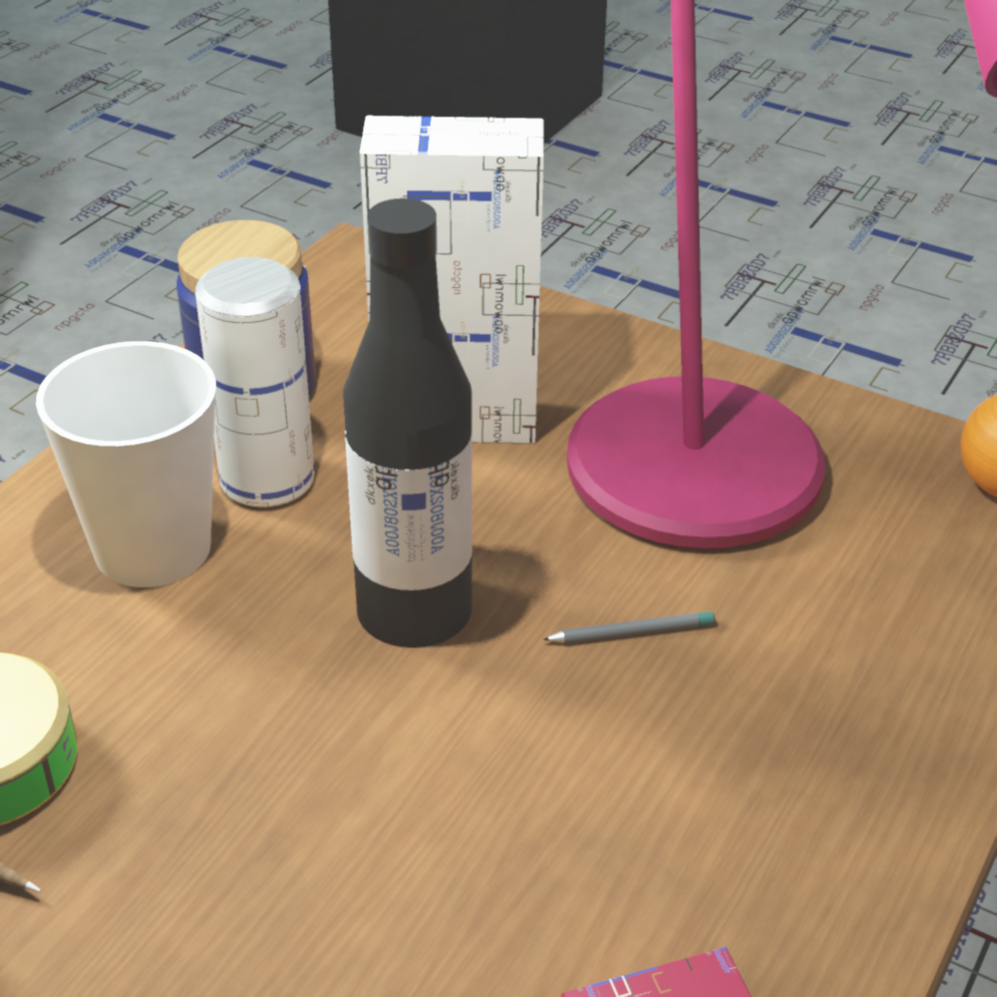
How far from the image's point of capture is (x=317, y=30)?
3093mm

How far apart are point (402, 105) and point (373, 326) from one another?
6.660ft

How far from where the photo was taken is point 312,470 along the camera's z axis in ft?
3.008

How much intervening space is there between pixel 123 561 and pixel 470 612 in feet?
0.594

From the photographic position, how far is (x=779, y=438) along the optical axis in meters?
0.933

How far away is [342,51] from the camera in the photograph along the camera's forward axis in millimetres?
2677

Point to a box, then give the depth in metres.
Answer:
[475, 246], 0.872 metres

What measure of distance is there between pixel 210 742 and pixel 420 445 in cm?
17.5

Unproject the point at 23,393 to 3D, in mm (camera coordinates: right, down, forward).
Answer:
(-637, -141, 2193)

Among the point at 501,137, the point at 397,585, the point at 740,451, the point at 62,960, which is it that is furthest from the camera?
the point at 740,451

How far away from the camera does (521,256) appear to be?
2.872 ft

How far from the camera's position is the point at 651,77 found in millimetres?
2952

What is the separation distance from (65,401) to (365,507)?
17.7 centimetres

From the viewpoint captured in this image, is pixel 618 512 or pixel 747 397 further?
pixel 747 397

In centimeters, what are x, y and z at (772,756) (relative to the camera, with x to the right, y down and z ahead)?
(12.9, 12.2, 77.3)

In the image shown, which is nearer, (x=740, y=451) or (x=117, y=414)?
(x=117, y=414)

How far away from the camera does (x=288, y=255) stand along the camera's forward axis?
0.927 m

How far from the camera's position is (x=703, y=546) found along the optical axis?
87.9cm

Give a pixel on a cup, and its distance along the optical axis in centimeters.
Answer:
[141,480], 80.1 centimeters
